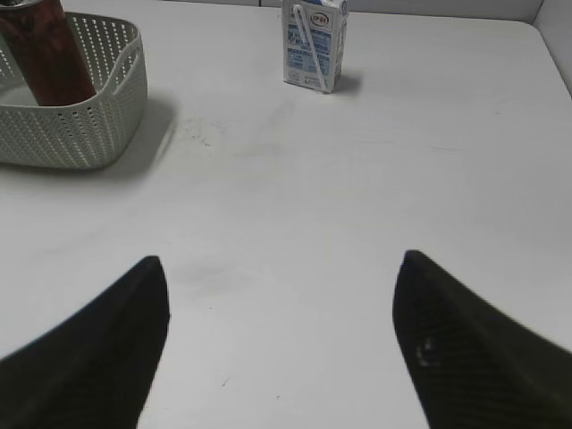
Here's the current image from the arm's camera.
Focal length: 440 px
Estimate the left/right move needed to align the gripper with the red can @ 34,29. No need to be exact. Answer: left by 0.19 metres
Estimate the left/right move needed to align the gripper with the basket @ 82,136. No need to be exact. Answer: left by 0.17 metres
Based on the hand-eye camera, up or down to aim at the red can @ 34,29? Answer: up
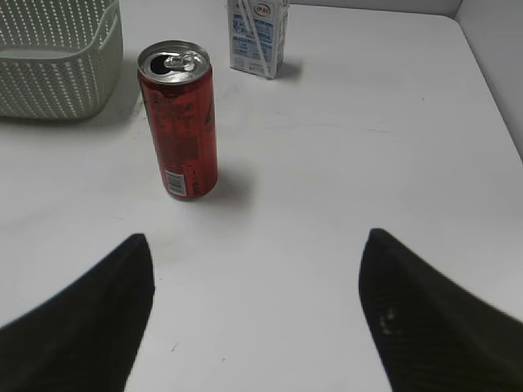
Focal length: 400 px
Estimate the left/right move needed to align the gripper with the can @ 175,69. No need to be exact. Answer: left by 0.06 metres
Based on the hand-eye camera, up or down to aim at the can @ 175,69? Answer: up
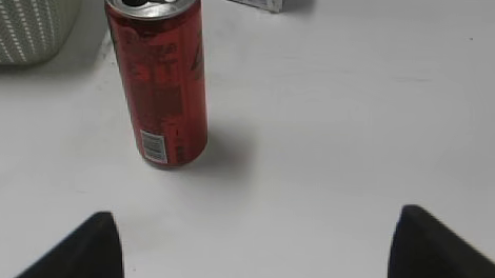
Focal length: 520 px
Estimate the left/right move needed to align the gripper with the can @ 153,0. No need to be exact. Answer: left by 0.06 metres
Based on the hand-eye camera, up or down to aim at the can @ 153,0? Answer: up
